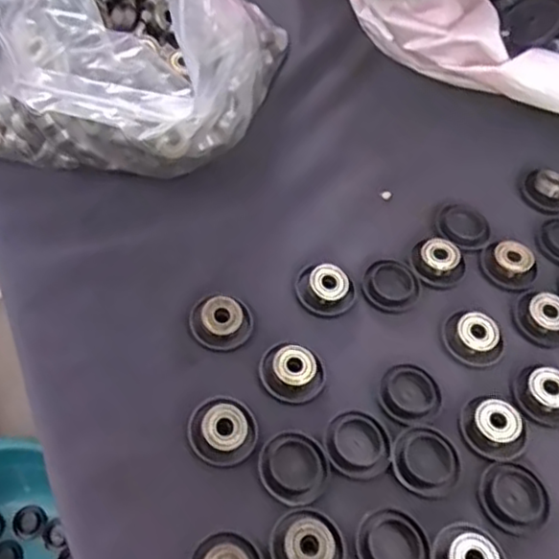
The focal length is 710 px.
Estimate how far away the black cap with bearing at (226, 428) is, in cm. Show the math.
Opposite edges: (187, 432), (257, 432)
Real span: about 3.4 cm
Span in pixels = 257 - 187 = 70 px
Distance from the camera = focal length * real span / span in pixels = 710 * 3.4 / 70 = 34.5 cm
